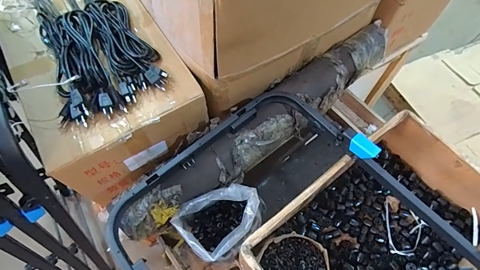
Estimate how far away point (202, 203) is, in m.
0.594
